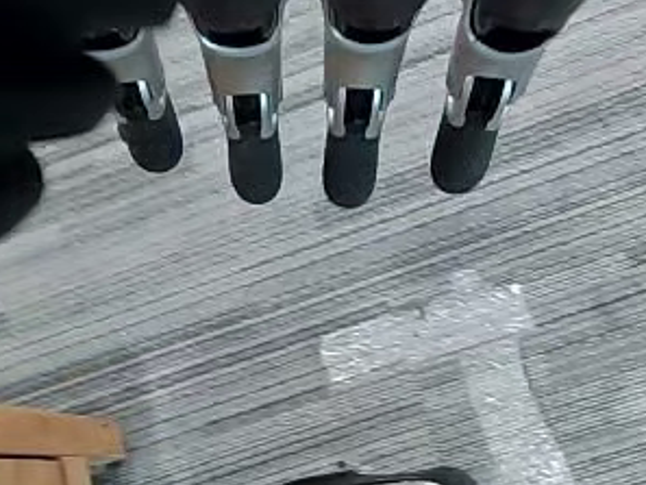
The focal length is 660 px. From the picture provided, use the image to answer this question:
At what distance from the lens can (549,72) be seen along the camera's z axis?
676mm

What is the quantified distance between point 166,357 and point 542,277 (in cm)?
36.0

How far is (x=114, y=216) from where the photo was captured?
26.70 inches

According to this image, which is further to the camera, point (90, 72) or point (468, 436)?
point (468, 436)

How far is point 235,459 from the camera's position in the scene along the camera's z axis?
58.7 cm

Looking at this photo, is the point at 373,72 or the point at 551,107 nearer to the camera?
the point at 373,72

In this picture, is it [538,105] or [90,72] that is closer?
[90,72]

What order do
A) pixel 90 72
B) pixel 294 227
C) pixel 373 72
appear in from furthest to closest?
pixel 294 227
pixel 373 72
pixel 90 72

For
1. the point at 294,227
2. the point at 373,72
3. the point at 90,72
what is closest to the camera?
the point at 90,72

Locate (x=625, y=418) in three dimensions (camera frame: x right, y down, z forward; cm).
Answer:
(25.6, 15.1, 56.7)

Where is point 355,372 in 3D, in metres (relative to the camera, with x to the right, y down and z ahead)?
(0.030, 0.122, 0.603)

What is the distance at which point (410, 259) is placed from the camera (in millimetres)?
632

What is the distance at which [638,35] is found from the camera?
677 millimetres

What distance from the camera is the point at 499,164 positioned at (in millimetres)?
652

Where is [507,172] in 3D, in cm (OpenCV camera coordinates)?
(17.3, -6.4, 64.8)

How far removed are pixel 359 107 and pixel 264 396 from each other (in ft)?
1.581

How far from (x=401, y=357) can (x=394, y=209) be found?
0.144 metres

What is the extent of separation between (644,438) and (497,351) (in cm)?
13.7

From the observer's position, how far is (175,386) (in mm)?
614

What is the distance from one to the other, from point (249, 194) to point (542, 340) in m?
0.474

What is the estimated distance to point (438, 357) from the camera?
600 mm

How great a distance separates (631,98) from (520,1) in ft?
2.011

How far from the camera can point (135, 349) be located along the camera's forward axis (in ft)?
2.066
